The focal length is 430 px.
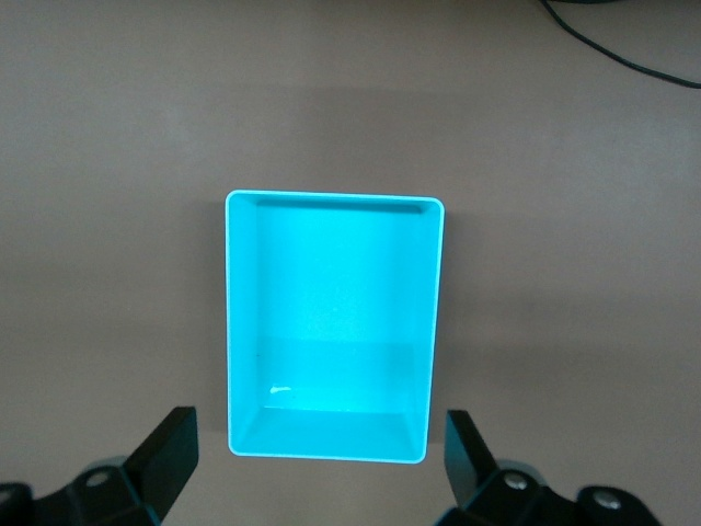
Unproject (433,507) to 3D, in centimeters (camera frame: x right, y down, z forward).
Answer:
(11.5, 35.0, 60.5)

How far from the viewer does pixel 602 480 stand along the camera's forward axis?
592 mm

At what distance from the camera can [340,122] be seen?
0.533 metres

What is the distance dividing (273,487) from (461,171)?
20.19 inches

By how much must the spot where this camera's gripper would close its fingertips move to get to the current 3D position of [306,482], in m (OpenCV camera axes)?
(-0.057, 0.254, 0.443)

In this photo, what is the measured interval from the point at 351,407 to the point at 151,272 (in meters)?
0.328

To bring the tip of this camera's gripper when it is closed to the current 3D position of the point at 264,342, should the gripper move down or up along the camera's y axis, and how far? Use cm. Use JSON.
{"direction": "down", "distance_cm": 4.5}

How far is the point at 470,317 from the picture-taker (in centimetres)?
56.5

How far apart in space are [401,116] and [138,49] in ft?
1.118

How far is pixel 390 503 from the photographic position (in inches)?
23.91

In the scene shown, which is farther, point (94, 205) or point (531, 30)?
point (94, 205)

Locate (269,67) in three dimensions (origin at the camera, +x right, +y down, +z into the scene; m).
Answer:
(-0.104, -0.246, 0.526)

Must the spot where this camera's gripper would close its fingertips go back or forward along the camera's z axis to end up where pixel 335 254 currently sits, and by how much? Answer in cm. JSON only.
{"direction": "forward", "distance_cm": 39.2}

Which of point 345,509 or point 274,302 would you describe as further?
point 345,509

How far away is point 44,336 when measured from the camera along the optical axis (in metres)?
0.588

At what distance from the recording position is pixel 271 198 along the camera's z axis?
49.7cm

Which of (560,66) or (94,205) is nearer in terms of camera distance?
(560,66)

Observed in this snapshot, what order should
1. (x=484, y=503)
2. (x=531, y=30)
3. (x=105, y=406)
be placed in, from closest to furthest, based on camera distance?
1. (x=484, y=503)
2. (x=531, y=30)
3. (x=105, y=406)

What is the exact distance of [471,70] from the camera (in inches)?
20.47

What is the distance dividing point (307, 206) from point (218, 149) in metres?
0.136

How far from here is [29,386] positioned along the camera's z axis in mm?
600

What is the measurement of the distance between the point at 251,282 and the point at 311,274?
7.8 centimetres

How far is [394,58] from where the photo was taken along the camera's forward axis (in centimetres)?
52.0

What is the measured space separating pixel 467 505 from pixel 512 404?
21.28 inches

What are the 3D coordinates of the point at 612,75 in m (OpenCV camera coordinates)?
(0.319, -0.233, 0.516)

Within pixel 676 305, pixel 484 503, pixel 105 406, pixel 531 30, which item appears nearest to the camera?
pixel 484 503

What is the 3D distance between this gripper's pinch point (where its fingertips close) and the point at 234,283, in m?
0.342
